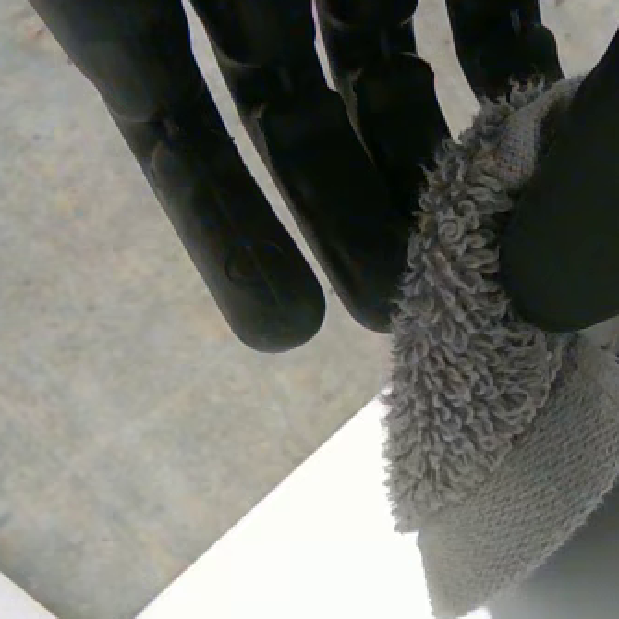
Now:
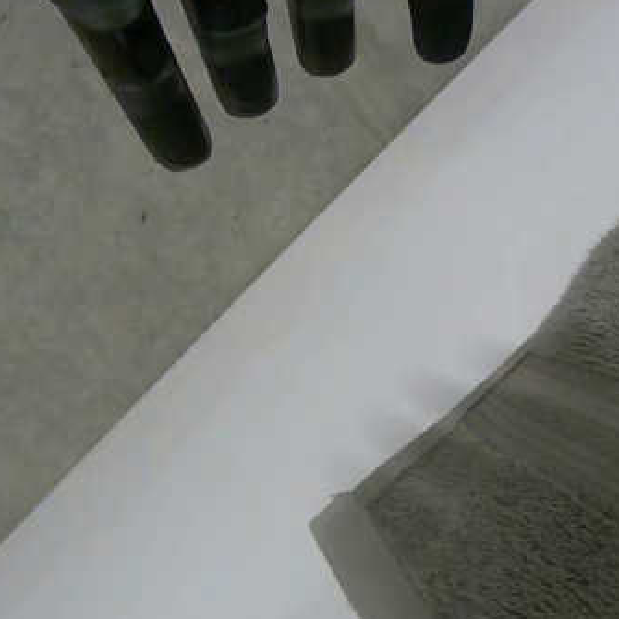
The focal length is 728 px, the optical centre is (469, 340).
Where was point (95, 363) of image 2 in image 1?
[278, 417]
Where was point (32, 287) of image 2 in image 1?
[234, 346]
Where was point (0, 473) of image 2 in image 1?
[189, 509]
